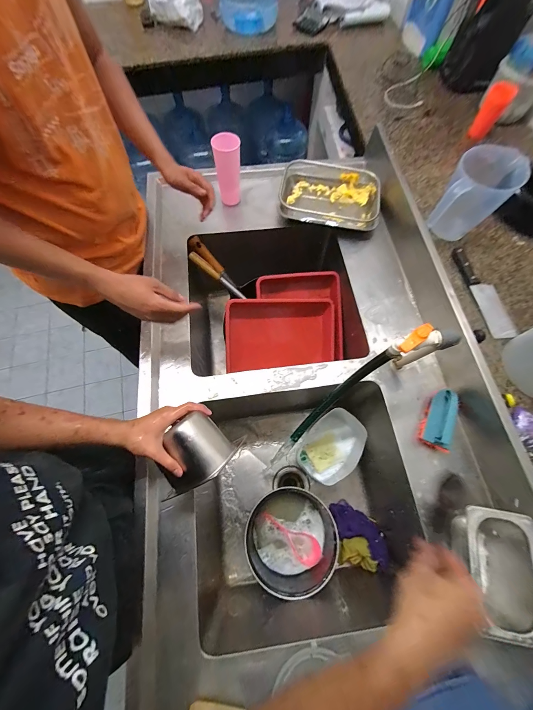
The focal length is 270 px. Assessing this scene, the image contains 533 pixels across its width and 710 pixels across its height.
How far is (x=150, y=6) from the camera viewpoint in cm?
121.0

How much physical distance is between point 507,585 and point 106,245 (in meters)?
1.049

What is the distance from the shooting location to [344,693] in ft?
0.882

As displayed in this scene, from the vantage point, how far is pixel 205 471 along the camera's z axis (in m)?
0.434

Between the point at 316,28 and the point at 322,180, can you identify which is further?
the point at 316,28

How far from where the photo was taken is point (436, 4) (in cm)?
102.1

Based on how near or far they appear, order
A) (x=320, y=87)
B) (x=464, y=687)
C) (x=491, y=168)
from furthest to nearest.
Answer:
(x=320, y=87) > (x=491, y=168) > (x=464, y=687)

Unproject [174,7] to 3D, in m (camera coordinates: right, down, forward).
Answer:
(-0.397, -1.504, 1.183)

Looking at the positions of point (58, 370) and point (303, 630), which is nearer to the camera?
point (303, 630)

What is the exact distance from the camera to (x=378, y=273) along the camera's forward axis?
2.555ft

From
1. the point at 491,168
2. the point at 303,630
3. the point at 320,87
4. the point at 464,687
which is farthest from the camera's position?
the point at 320,87

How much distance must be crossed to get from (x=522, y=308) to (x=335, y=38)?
1406 millimetres

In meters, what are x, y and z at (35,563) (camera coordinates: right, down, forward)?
(-0.187, 0.169, 0.221)

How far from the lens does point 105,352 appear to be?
5.275 ft

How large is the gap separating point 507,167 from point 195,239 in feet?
2.743

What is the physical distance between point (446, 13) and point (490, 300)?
1.174 metres

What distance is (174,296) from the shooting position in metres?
0.532

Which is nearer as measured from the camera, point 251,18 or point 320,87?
point 251,18

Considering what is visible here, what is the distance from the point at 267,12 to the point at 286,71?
22.6 centimetres

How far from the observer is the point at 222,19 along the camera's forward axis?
1.176 m

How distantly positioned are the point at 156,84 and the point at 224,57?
0.322 meters

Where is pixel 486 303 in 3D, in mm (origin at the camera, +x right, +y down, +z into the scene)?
(571, -135, 709)

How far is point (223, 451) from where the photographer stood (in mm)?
462
